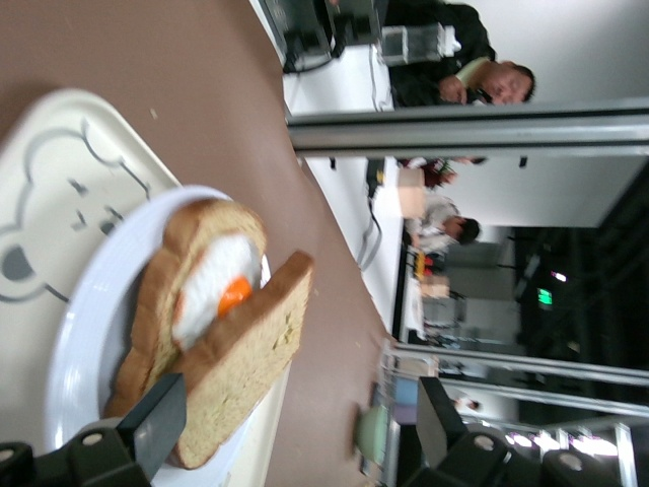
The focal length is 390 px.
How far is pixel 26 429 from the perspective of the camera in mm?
192

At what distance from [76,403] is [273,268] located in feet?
0.94

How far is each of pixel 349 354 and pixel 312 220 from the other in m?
0.39

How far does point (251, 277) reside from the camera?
0.28 metres

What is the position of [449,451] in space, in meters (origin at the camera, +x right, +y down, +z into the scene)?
(0.032, 0.054, 0.103)

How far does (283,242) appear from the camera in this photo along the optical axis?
0.49 m

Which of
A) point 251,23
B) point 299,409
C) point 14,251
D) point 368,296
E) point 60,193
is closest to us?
point 14,251

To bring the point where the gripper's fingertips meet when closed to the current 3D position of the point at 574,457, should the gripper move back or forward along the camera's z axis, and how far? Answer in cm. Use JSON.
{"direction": "back", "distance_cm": 6.9}

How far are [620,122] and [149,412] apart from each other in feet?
1.46

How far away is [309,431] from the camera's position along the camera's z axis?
0.62 metres

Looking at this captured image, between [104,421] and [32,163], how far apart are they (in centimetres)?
13.8

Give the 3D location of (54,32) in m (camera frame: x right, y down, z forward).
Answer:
(-0.139, -0.109, 0.199)

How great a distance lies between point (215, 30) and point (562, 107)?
1.081 feet

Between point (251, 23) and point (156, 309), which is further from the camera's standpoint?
point (251, 23)

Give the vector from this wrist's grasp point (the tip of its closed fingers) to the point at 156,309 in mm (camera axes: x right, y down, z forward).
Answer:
(-86, -27, 57)

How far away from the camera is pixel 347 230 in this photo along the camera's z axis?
0.83 m

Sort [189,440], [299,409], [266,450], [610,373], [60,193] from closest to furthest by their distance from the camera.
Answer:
[60,193]
[189,440]
[266,450]
[299,409]
[610,373]

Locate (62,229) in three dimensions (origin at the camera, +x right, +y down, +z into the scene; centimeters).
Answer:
(-14.0, -1.0, 20.5)

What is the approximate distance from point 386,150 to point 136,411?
0.37m

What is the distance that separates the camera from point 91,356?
0.18 m

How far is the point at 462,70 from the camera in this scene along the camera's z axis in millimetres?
1634

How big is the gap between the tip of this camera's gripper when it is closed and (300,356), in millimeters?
415

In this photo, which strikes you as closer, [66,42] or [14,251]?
[14,251]

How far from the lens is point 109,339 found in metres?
0.23

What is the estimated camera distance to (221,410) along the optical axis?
0.26m

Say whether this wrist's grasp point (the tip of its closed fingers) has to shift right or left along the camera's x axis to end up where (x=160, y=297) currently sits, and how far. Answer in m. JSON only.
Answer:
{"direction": "left", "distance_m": 0.084}

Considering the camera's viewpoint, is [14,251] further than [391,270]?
No
